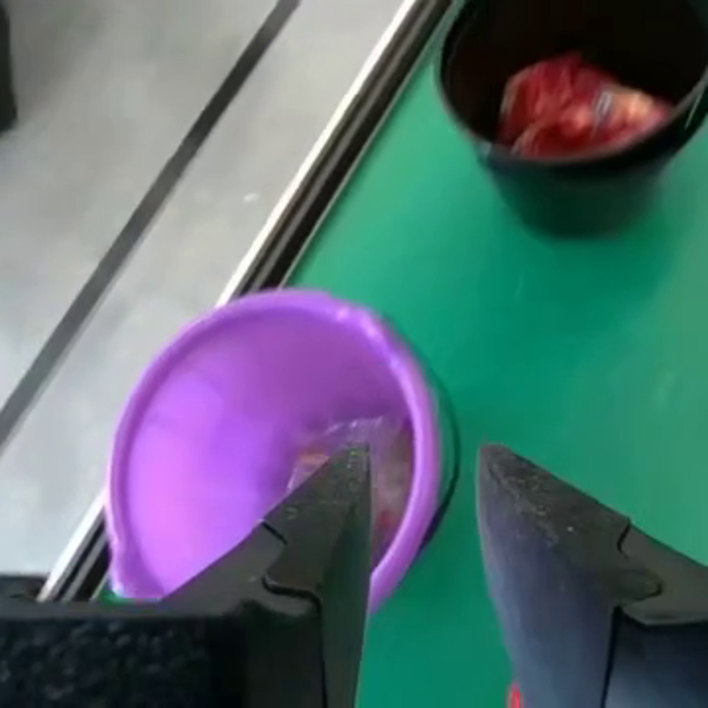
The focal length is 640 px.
| the purple cup at (290,364) forward distance from tips along the gripper's pointing direction | 0.246 metres. |
| the black cup at (651,40) sideways correction | Right: 0.157 metres. |
| the red candy at (569,109) L/R of the jaws | Right. |
| left or right from the gripper to the purple cup at (290,364) | Left. |
| the black cup at (651,40) offset from the gripper tips along pointing direction | 0.320 metres. |
